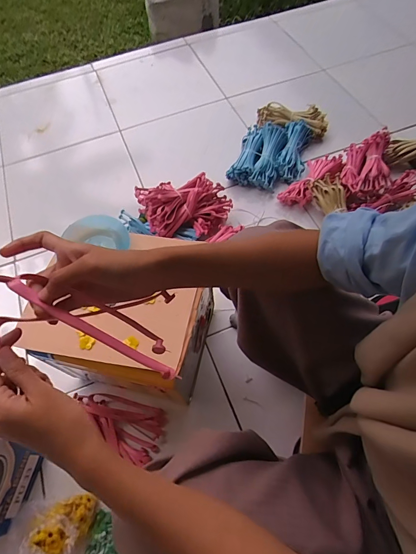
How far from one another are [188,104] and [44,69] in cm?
91.4

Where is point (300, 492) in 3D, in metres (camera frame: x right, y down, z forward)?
(0.102, 0.239, 0.368)

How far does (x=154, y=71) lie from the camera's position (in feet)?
4.255

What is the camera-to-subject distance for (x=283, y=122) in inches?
39.26

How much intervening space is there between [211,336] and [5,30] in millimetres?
2078

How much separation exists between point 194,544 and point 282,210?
814 millimetres

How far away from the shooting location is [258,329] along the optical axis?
43.9cm

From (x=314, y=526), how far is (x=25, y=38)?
238.1 cm

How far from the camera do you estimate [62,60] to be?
1.742 meters

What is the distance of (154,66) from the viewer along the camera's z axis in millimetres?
1287

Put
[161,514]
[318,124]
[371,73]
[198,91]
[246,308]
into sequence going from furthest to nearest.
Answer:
[198,91]
[371,73]
[318,124]
[246,308]
[161,514]

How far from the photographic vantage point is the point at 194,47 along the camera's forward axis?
4.259 feet

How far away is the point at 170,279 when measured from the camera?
0.331 meters

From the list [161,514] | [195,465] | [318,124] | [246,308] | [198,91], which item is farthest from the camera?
[198,91]

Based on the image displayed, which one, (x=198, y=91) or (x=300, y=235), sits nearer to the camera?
(x=300, y=235)

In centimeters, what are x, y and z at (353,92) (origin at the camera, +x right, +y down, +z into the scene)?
(53.6, -68.1, 122.3)

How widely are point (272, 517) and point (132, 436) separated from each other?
41.1 centimetres

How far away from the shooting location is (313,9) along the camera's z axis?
1.300m

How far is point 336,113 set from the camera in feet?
4.238

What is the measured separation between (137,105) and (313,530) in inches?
56.09

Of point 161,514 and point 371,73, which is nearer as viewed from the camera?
point 161,514

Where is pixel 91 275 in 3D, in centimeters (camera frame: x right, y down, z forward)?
(-10.1, -0.1, 28.8)

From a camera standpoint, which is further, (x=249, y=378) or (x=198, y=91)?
(x=198, y=91)
